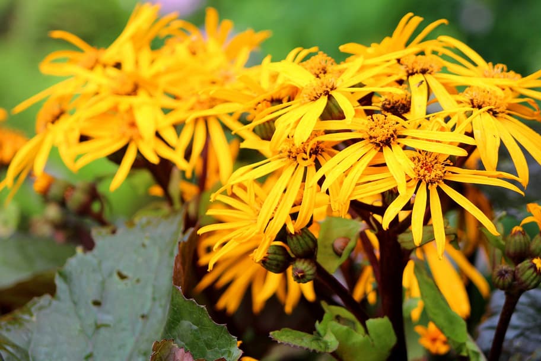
Q1. What's the span of the flower disc floret seen at [486, 98] along its longest direction, in cm?
A1. roughly 2.1 cm

Q2. What's the span of the yellow daisy-like flower seen at [429, 189] along its longest direction, in cm?
A2. roughly 7.1 cm

Q3. Ignore everything else; how wide is the thin stem seen at [341, 294], in cm?
A3. roughly 0.5 cm

